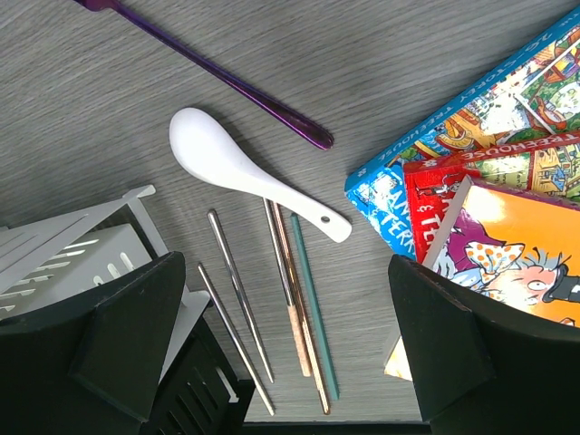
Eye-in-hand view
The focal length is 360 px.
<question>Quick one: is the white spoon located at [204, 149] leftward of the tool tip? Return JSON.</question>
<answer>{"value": true}</answer>
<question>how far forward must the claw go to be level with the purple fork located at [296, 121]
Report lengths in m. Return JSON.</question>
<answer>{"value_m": 0.098}</answer>
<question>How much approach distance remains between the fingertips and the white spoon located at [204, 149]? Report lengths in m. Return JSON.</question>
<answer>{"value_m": 0.089}</answer>
